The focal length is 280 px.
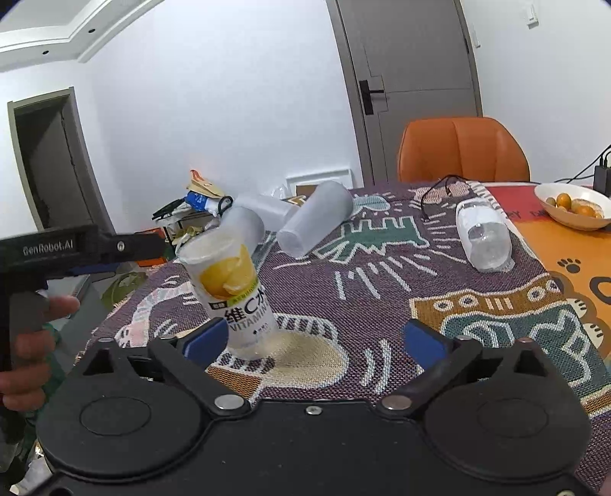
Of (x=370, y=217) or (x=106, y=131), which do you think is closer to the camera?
(x=370, y=217)

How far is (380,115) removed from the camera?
5.123 feet

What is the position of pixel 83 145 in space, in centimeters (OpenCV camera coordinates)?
(-187.6, -91.0, 161.5)

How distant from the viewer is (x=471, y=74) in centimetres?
133.3

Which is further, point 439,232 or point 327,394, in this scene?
point 439,232

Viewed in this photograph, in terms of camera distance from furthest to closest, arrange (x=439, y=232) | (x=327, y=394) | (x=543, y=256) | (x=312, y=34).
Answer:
(x=312, y=34) > (x=439, y=232) > (x=543, y=256) > (x=327, y=394)

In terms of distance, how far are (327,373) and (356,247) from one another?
0.234 metres

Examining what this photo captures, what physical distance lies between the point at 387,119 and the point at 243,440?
1.820m

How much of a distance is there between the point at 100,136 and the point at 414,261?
2.513m

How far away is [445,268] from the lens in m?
0.329

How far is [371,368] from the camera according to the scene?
0.750 ft

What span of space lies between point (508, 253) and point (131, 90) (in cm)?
239.9

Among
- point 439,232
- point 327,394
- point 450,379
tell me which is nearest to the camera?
point 450,379

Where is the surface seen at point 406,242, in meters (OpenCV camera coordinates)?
(0.141, -0.022, 0.411)

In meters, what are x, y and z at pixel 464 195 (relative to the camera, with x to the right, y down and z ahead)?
(0.316, -0.130, 0.523)

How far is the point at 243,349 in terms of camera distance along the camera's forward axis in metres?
0.249

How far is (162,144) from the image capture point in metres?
1.723

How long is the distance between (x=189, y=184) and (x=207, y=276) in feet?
6.091

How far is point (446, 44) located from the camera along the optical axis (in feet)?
4.287

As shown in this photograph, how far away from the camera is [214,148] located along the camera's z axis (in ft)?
5.659

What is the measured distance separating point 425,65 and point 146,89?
6.352ft

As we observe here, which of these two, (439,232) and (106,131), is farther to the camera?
(106,131)

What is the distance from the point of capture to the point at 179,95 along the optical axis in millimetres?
1572
